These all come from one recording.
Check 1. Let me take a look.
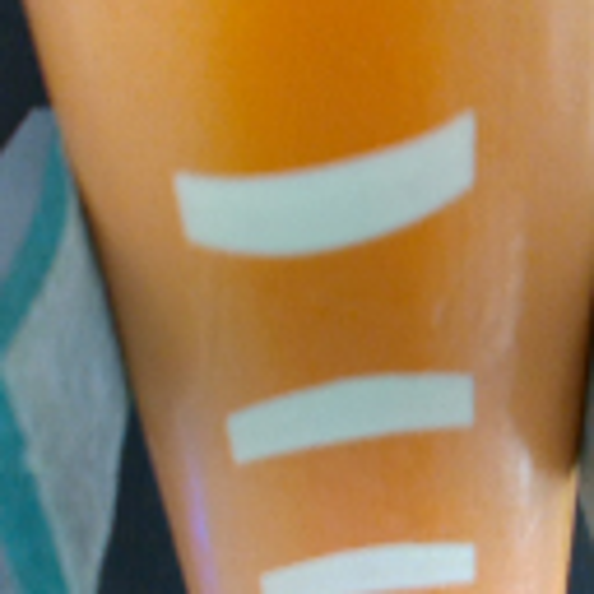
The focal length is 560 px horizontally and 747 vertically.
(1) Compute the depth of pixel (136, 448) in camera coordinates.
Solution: around 13.7 centimeters
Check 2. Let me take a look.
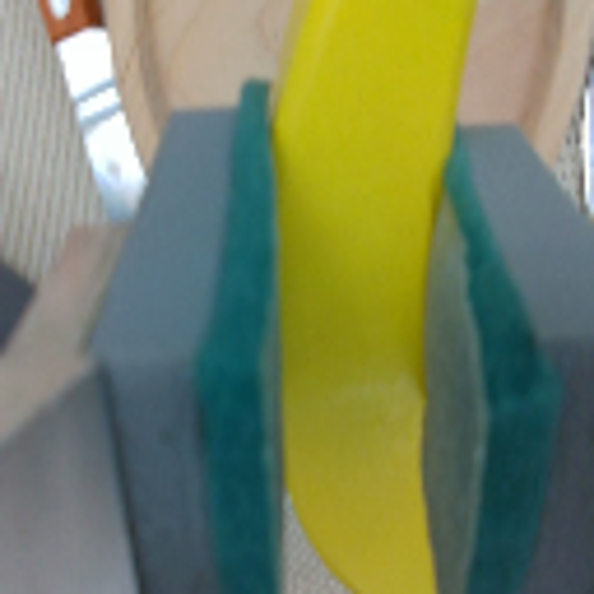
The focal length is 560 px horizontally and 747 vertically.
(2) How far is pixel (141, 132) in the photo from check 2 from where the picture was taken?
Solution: around 16.1 centimeters
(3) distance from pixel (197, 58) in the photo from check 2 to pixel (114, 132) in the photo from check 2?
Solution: around 3.2 centimeters
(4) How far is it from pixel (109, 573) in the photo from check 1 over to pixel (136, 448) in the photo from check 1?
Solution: around 3.2 centimeters
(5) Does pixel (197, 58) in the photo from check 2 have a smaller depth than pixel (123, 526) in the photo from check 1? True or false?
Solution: false
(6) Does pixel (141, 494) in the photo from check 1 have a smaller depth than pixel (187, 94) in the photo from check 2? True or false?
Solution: true
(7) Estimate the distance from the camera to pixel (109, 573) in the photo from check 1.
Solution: around 15.0 centimeters
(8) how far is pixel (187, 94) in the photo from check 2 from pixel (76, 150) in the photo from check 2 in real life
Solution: around 4.1 centimeters
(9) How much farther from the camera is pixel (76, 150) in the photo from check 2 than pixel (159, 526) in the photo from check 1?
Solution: 3.7 centimeters
